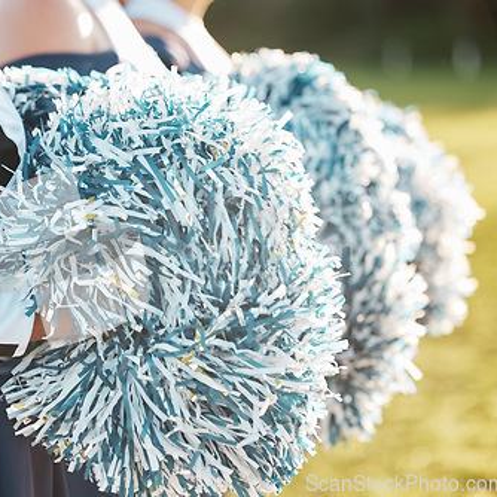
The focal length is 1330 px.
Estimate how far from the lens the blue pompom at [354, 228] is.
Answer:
about 4.1 feet
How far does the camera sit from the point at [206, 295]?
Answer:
about 3.0 feet
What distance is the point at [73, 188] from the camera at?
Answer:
about 2.9 feet
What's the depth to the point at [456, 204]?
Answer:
about 4.6 feet
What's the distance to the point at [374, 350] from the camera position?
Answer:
about 4.0 feet
